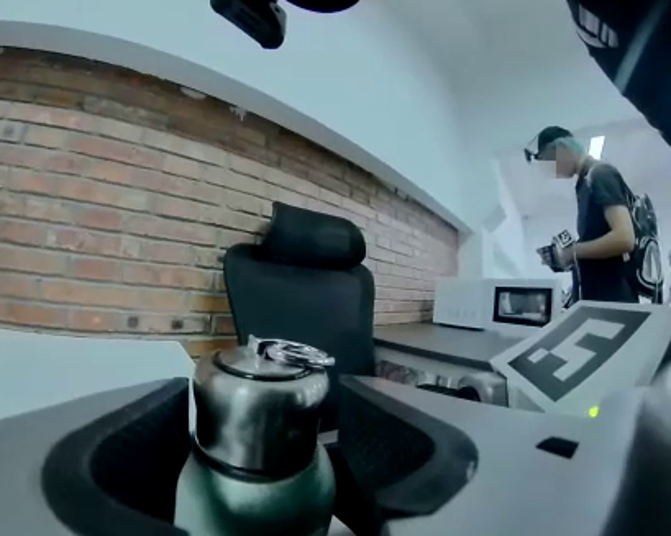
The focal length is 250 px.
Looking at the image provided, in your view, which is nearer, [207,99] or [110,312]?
[110,312]

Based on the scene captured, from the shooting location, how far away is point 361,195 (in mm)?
1092

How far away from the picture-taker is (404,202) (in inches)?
54.56

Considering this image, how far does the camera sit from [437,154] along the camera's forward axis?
145.2 centimetres

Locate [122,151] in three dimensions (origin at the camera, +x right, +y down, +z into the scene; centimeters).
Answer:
(-49.6, -28.9, 41.2)

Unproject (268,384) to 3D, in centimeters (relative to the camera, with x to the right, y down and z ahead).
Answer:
(-2.4, 4.6, 8.9)

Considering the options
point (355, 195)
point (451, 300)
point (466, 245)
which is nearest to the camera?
point (355, 195)

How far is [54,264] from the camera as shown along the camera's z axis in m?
0.307

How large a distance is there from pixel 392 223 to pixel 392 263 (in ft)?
0.658

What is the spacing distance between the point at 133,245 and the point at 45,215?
0.723ft

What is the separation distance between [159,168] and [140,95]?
0.223 meters

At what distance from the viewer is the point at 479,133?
1.966 metres

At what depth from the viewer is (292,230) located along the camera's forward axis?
2.102ft

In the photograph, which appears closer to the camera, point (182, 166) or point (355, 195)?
point (182, 166)

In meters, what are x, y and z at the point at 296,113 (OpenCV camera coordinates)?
(-0.099, -0.470, 0.671)

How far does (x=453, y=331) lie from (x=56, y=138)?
5.154ft

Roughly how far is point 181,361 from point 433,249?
163.0 cm

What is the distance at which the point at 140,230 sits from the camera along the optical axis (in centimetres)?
45.3

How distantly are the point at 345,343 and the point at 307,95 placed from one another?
78.3cm

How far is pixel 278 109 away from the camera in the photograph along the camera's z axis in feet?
2.097

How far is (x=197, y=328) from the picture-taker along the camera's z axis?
0.559 metres

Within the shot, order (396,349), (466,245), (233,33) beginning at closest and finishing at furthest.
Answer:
(233,33), (396,349), (466,245)

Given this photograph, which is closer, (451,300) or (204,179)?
(204,179)
